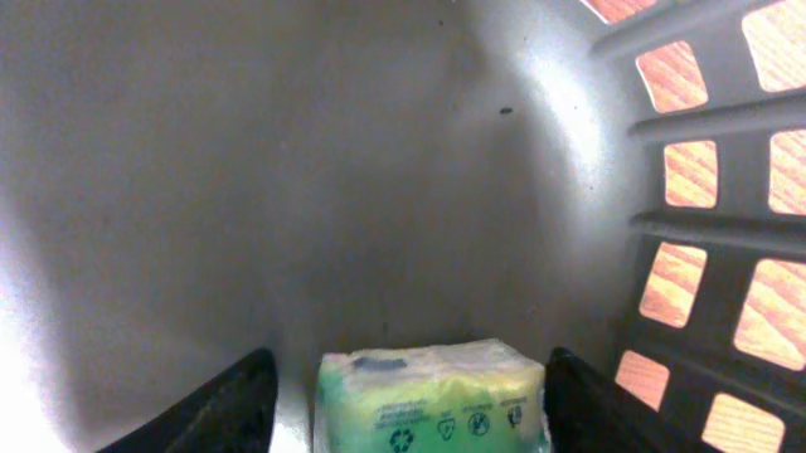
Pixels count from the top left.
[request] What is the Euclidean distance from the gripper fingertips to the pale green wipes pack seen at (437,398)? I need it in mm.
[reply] 20
